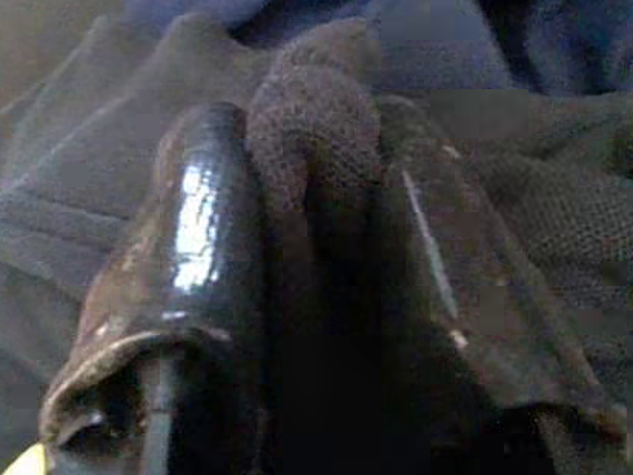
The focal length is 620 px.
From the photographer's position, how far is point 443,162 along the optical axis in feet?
0.24

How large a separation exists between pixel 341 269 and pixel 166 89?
0.07 meters

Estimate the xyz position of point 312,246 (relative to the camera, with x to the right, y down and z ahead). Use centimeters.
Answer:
(-0.1, 0.1, 7.3)

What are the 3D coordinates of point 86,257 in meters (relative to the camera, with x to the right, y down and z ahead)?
(-0.043, 0.004, 0.115)

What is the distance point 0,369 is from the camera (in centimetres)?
14.5

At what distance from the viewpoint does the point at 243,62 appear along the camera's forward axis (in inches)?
5.33

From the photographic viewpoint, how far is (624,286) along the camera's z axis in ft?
0.29

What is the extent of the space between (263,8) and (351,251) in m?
0.09

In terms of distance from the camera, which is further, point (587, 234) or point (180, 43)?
point (180, 43)

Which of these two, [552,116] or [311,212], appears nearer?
[311,212]

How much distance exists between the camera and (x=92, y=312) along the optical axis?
2.43 inches

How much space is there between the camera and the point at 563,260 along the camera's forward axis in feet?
0.29

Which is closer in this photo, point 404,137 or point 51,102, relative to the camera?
point 404,137

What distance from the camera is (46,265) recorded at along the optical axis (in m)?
0.12

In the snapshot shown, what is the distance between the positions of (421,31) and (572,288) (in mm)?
68

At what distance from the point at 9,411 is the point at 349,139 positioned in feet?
0.38

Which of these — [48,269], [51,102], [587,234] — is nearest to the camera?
[587,234]

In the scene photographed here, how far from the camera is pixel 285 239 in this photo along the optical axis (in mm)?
71

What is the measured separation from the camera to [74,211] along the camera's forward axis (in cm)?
11.9

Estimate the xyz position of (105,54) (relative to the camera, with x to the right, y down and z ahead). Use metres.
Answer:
(-0.060, -0.052, 0.170)

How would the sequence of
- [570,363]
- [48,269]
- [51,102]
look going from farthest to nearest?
[51,102] > [48,269] > [570,363]

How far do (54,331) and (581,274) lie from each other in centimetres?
10.1
